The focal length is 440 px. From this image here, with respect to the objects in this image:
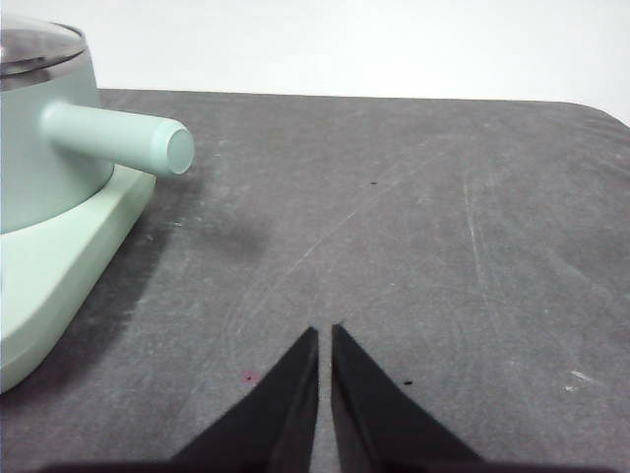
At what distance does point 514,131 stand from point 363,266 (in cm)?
36.9

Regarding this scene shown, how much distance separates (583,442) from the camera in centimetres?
22.7

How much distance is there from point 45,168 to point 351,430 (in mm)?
256

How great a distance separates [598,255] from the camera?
0.36 m

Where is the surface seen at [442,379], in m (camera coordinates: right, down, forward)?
(0.069, 0.083, 0.256)

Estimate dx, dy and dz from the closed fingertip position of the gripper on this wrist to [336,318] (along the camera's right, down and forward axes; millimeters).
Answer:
(8, 26, 170)

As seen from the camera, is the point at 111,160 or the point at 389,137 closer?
the point at 111,160

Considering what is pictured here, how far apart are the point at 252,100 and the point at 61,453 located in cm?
54.5

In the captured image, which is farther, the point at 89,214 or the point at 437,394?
the point at 89,214

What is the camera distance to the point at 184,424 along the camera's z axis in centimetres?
22.7

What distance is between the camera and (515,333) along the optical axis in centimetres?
28.7

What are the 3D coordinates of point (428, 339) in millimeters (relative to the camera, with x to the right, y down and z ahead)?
(67, 66, 281)

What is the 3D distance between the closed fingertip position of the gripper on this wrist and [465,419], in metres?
0.15

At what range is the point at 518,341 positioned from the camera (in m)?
0.28

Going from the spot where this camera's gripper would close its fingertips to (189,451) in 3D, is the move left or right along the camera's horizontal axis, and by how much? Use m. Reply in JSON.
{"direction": "left", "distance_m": 0.022}

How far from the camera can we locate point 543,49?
628 mm

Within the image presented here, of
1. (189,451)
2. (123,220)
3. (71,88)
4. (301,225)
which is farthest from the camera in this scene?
(301,225)

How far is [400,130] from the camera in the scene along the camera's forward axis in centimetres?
58.1

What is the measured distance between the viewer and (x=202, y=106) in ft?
2.06

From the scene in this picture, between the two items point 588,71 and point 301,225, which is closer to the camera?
point 301,225

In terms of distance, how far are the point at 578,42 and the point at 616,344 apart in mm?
505

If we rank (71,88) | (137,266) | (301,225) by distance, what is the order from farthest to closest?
(301,225) > (137,266) > (71,88)

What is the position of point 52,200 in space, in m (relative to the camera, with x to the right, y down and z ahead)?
(-0.166, -0.021, 0.274)

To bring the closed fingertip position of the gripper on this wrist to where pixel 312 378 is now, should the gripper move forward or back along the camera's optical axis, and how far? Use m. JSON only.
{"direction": "back", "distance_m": 0.025}

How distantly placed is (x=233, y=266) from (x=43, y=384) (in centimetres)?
13.7

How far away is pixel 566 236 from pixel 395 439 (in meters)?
0.37

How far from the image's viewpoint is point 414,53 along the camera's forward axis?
0.64 metres
